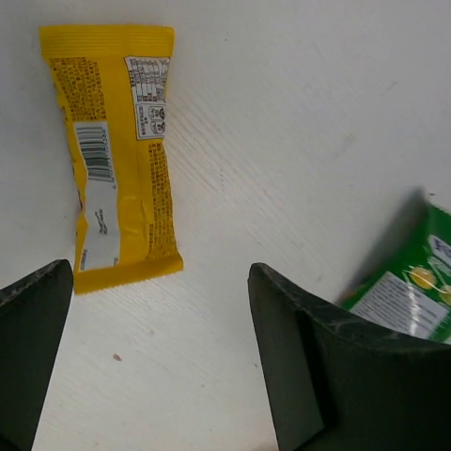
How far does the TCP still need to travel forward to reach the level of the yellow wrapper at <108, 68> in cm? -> That'd be 8.9 cm.
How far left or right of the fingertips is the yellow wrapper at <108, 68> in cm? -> Just about 2.6 cm to the left.
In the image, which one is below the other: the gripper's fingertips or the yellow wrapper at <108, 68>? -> The gripper's fingertips appear below the yellow wrapper at <108, 68> in the image.
